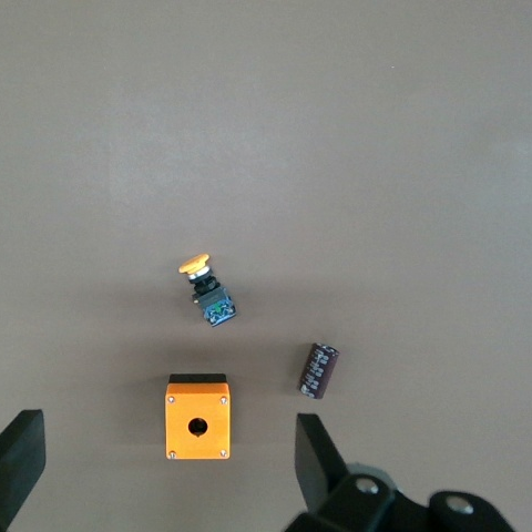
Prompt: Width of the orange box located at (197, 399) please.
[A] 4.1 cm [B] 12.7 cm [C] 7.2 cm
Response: C

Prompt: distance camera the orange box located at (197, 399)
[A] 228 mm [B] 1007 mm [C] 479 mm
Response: C

